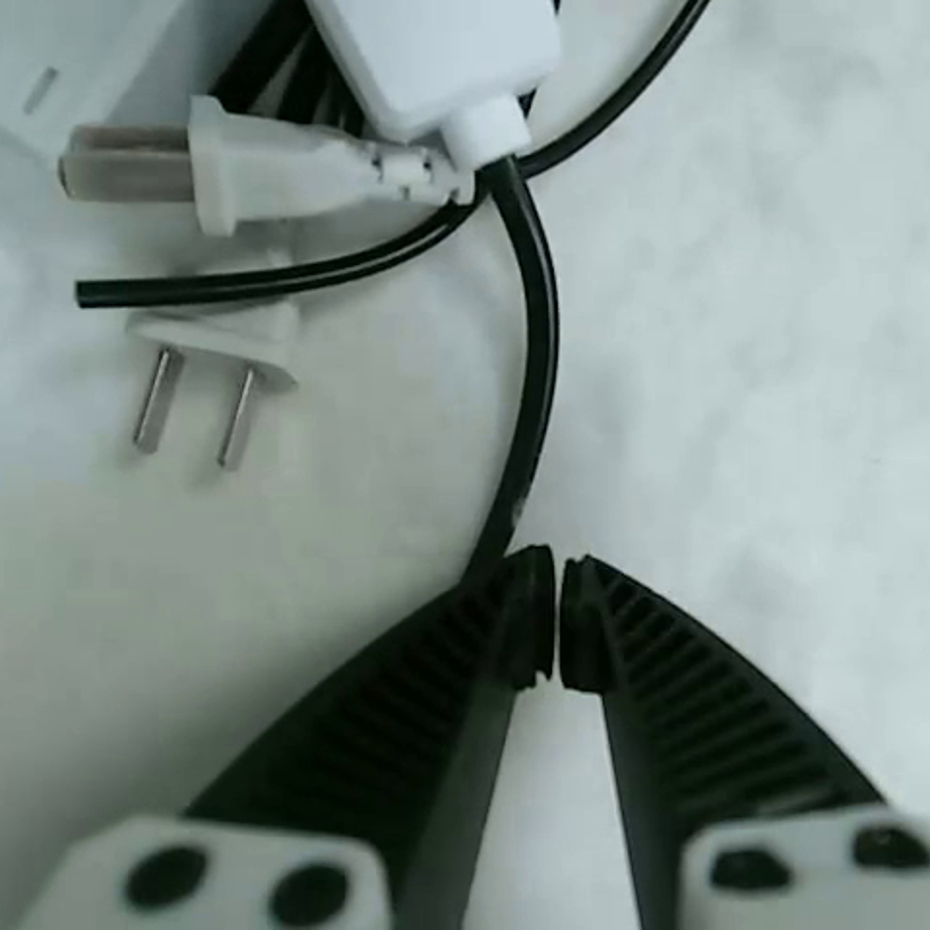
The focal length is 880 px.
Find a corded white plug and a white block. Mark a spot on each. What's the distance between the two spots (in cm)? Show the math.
Corded white plug: at (247, 163), depth ≈ 11.7 cm
White block: at (440, 59), depth ≈ 11.4 cm
Gap across the image ≈ 2.9 cm
Depth gap = 11.7 - 11.4 = 0.3 cm
Total distance = sqrt(gap across the image^2 + depth gap^2) = sqrt(2.9^2 + 0.3^2) = 2.9 cm
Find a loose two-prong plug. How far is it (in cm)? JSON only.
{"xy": [210, 338], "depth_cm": 13.4}
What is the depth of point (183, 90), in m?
0.14
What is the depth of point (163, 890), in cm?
6.9
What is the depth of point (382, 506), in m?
0.14
